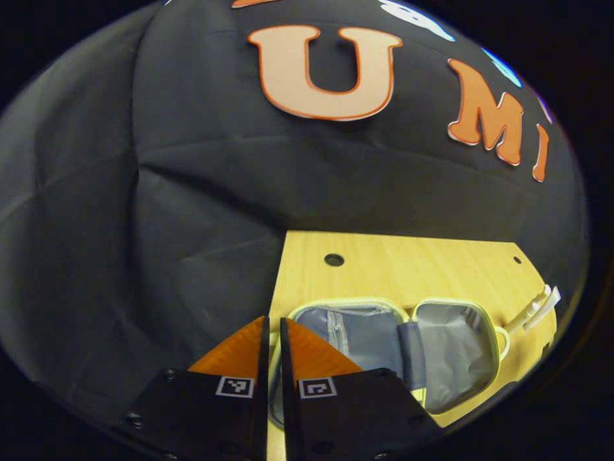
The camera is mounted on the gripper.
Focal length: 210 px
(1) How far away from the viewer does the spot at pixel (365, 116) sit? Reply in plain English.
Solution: Somewhere near 35.1 cm.
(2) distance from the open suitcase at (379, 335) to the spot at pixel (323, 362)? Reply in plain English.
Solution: Best guess: 23.1 cm.
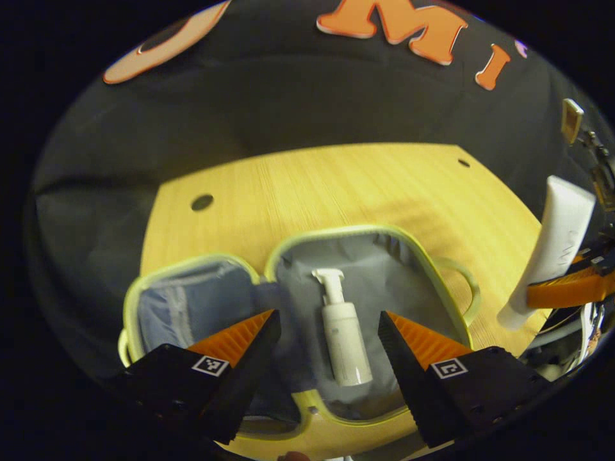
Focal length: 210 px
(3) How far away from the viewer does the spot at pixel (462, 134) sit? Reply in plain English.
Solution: Somewhere near 52.8 cm.
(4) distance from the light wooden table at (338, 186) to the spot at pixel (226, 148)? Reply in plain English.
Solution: Best guess: 30.7 cm.
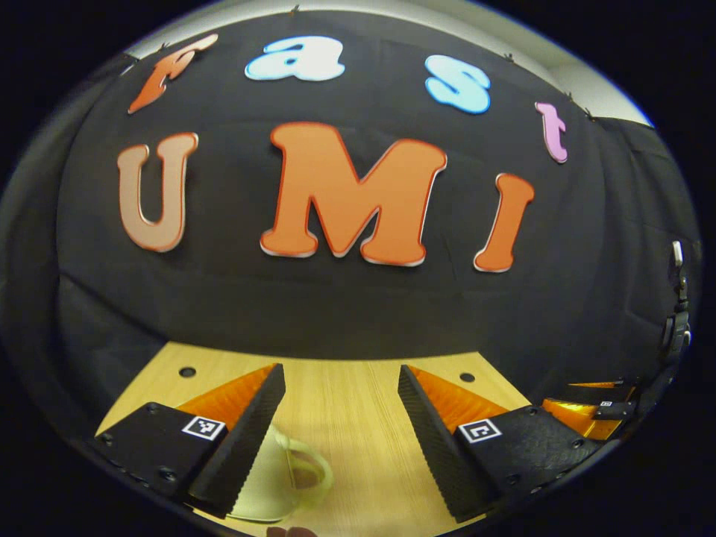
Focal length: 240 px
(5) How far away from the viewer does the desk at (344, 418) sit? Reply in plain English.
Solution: Somewhere near 35.8 cm.
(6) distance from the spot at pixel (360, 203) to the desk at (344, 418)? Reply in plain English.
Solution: Best guess: 42.2 cm.
